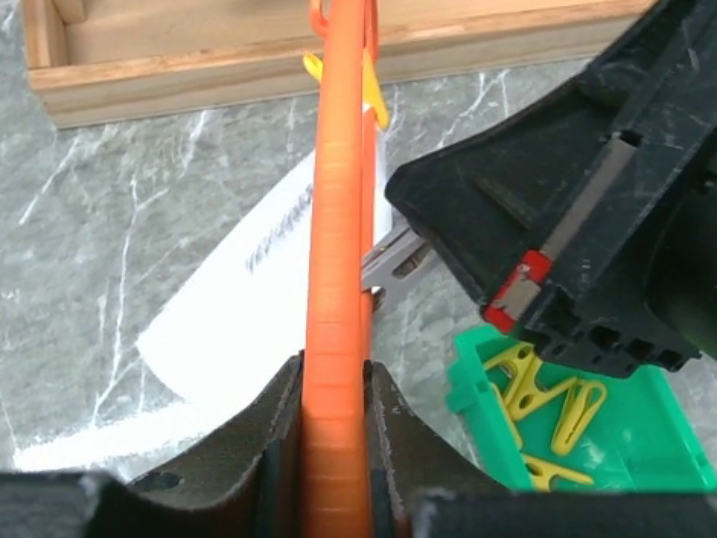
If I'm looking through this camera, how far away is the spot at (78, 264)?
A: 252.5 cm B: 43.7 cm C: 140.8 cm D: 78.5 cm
B
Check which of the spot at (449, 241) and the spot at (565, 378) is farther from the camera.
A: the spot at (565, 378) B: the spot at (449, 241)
A
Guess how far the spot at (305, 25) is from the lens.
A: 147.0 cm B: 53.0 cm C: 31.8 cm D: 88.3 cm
B
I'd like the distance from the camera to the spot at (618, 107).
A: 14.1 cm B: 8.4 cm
A
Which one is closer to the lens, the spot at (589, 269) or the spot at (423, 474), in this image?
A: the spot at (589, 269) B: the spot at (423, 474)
B
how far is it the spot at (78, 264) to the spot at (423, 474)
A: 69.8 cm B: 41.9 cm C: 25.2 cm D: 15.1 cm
B
